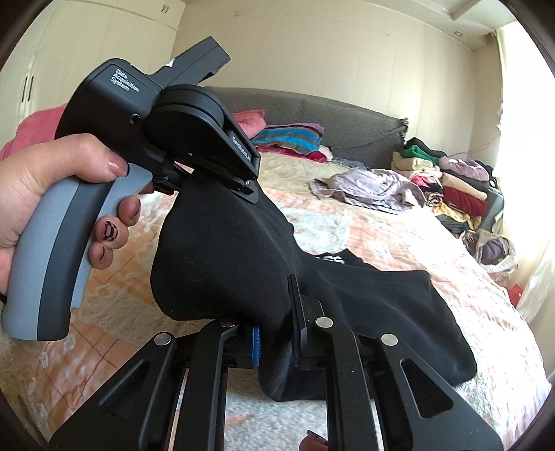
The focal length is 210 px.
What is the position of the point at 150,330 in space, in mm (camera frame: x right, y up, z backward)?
(-132, -108, -178)

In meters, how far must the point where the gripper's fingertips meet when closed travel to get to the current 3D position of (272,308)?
0.041

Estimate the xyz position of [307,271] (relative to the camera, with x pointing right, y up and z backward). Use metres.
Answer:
(0.044, -0.060, -0.288)

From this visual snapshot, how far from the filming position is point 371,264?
377 mm

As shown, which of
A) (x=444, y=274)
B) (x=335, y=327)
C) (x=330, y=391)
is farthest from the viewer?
(x=444, y=274)

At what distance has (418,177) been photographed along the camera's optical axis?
1354 millimetres

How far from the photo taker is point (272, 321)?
0.086 meters

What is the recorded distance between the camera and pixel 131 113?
0.210 feet

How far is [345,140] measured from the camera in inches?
71.56

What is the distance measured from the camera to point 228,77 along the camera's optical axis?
1.975 meters

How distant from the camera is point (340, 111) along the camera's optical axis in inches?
70.22

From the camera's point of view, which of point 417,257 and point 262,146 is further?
point 262,146

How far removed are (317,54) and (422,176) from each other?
1675 millimetres

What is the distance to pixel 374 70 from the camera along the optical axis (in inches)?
64.83

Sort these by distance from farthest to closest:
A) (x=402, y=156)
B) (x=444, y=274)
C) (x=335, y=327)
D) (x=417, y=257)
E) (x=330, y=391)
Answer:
(x=402, y=156), (x=417, y=257), (x=444, y=274), (x=335, y=327), (x=330, y=391)

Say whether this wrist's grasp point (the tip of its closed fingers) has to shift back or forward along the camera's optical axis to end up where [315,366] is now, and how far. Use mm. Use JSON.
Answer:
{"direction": "back", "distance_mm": 67}

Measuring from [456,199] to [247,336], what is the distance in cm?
187.4

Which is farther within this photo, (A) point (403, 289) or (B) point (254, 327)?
(A) point (403, 289)

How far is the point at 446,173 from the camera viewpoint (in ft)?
4.182

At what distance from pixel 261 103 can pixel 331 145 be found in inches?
32.45

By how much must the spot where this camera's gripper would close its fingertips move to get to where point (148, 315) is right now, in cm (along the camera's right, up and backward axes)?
(-14.4, -6.2, -6.5)

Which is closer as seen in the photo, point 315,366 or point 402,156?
point 315,366

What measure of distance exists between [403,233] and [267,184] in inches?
19.58

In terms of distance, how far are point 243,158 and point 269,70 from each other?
2456 mm

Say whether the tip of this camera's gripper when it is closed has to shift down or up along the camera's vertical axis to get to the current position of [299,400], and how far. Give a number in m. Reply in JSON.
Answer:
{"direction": "down", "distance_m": 0.113}

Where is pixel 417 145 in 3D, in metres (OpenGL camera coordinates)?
(1.204, 0.696, -1.416)

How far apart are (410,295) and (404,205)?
0.624 m
